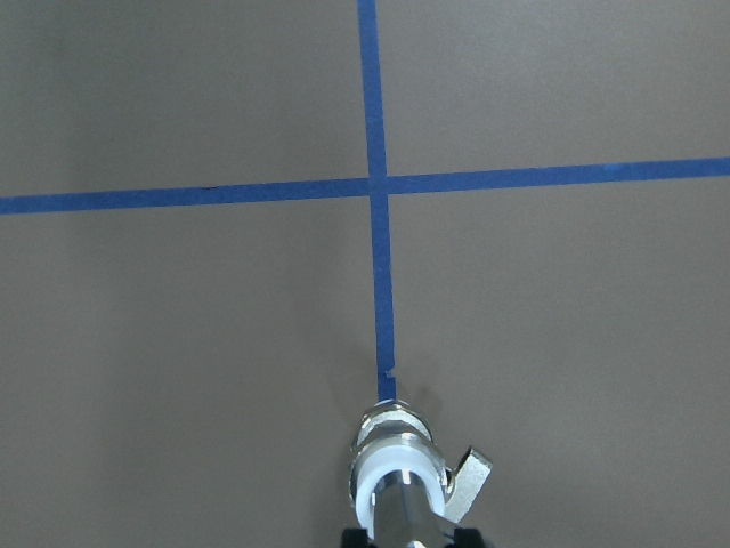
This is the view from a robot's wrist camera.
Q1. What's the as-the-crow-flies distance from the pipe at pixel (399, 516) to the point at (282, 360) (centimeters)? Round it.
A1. 15 centimeters

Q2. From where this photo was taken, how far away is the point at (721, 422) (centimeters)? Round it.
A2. 28 centimeters

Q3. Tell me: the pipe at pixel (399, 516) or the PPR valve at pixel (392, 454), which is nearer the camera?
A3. The pipe

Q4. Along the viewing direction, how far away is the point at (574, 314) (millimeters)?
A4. 285 millimeters

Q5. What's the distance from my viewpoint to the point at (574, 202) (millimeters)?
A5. 284 millimeters

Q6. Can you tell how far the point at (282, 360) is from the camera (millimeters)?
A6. 291 millimeters

